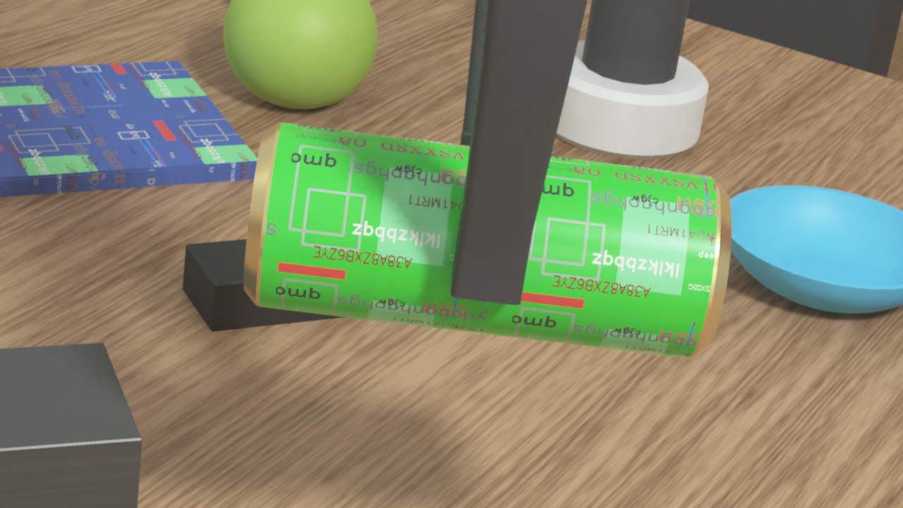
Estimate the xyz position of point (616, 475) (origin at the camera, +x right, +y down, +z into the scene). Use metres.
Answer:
(0.061, 0.082, 0.762)

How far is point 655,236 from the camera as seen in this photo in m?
0.568

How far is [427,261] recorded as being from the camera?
566mm

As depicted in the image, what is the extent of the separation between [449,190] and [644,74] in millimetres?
474

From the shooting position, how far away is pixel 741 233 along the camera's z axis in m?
0.934

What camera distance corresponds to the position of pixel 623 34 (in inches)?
40.10

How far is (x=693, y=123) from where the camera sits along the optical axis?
103.8 cm

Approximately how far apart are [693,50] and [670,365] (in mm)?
384

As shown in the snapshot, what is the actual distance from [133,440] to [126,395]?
5.53 inches

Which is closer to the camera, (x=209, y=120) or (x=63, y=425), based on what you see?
(x=63, y=425)

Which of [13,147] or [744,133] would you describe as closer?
[13,147]

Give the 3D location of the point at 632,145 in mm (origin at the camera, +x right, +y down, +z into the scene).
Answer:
(90, -54, 1024)

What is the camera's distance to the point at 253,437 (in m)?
0.754

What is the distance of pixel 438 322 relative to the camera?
58.1cm

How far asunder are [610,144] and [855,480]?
29.2cm

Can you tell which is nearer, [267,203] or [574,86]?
[267,203]

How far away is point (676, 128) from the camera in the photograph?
3.375 ft
